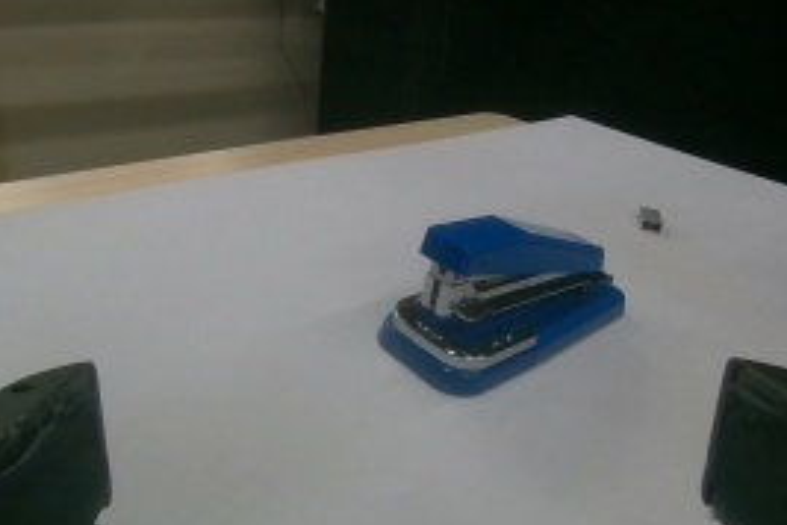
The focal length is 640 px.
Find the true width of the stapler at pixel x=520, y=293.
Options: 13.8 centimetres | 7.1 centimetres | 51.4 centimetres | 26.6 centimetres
7.1 centimetres

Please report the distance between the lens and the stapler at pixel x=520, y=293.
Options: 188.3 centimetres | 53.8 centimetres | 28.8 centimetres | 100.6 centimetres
28.8 centimetres

